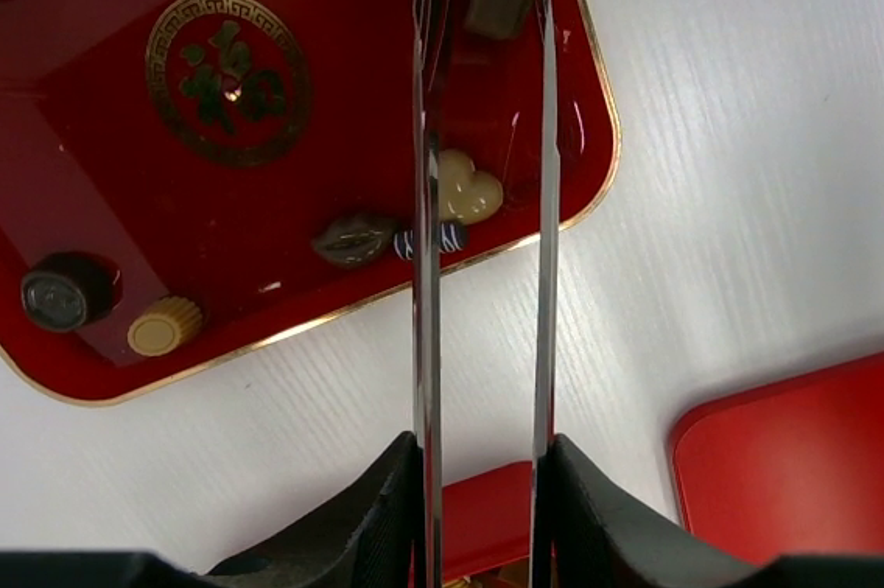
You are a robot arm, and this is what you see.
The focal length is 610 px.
Question: Looking at this photo, which side of the tan disc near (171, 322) holds the tan heart, right or left?
Answer: right

Question: If the wrist camera rolled 180 degrees about its lens axis, on which side of the tan disc would the tan heart appear, right or left?
Answer: left

Question: Reading the photo as a north-up map, which of the tan disc or the tan heart would you reach first when walking in from its northern edge?
Answer: the tan heart

Question: After applying np.flipud to the image, which would appear lower, the tan disc or the tan heart?
Answer: the tan heart

